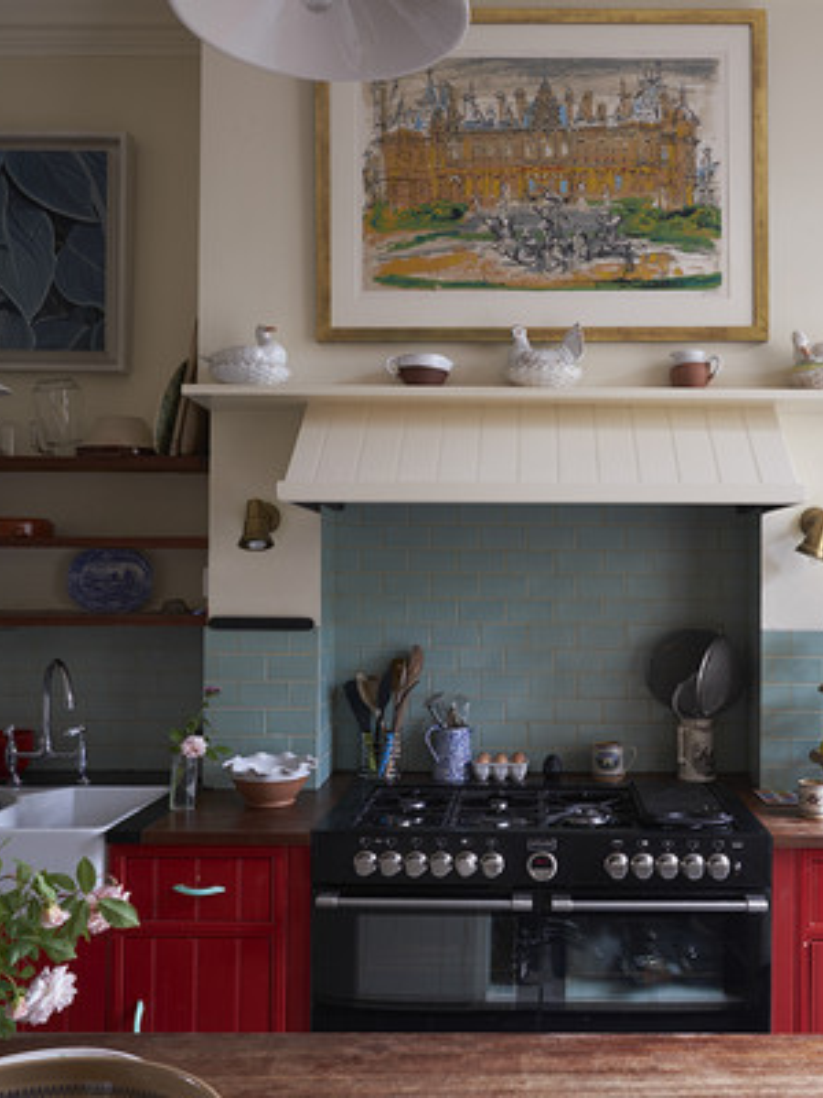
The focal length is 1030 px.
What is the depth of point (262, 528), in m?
3.443
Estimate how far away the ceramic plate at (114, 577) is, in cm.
383.8
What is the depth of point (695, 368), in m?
3.336
